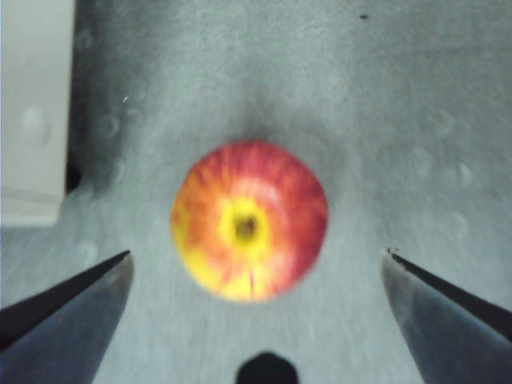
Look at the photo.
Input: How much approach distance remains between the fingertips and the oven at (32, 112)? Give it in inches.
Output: 2.5
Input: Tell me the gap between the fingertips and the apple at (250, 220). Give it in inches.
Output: 1.1
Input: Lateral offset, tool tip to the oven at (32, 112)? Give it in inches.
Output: left 4.4
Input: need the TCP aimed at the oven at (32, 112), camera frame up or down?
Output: up
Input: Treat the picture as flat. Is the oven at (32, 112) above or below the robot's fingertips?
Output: above
